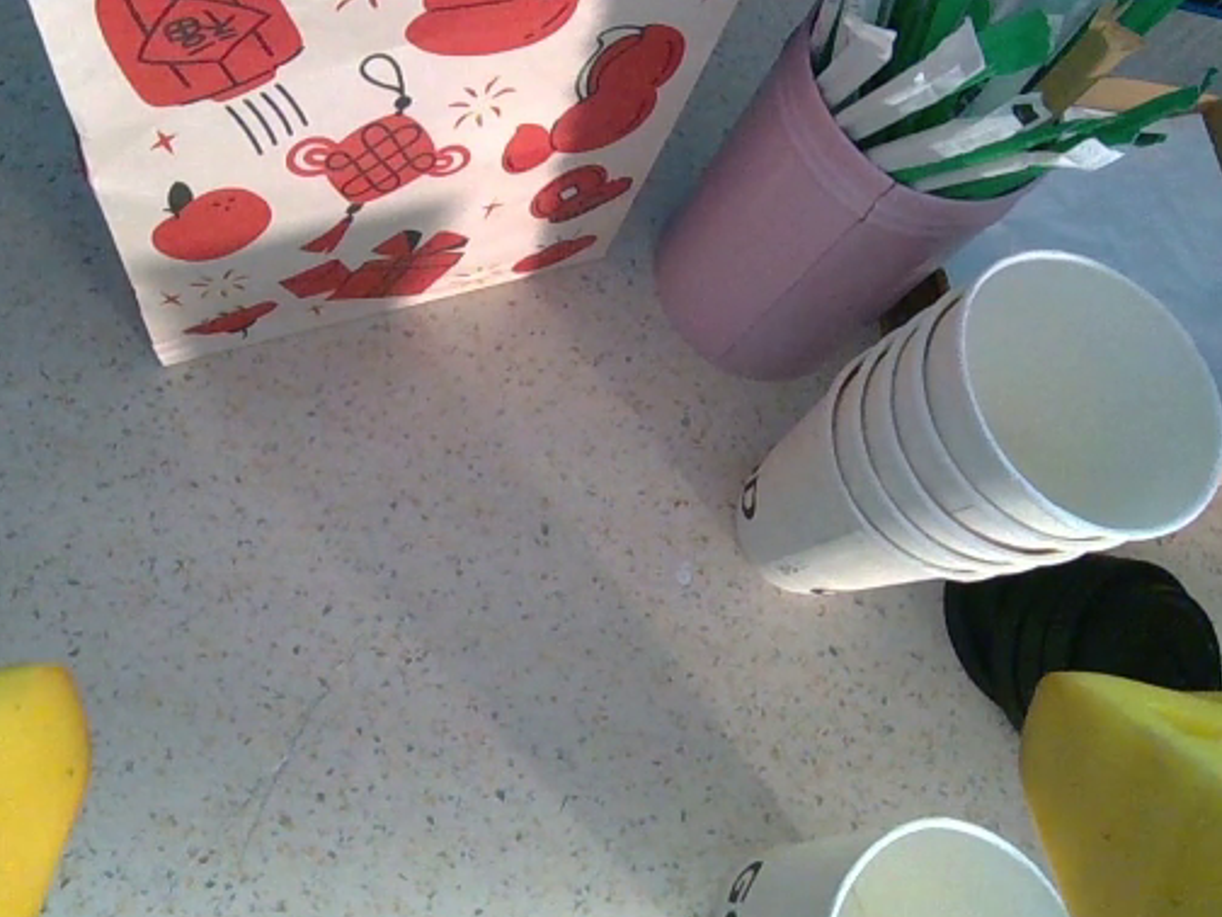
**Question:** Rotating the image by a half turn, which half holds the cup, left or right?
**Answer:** Left

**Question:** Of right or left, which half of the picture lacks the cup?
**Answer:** Left

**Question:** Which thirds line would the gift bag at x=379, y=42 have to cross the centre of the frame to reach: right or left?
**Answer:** Right

